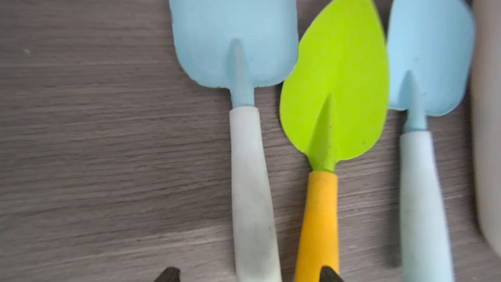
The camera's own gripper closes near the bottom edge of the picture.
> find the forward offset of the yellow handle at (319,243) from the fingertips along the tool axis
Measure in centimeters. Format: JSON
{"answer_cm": 2.2}
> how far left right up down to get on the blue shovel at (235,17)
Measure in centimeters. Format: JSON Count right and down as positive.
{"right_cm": -0.5, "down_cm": -10.2}
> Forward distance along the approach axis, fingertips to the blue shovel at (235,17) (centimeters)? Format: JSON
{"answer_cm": 8.0}
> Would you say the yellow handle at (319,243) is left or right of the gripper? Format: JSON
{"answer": "right"}
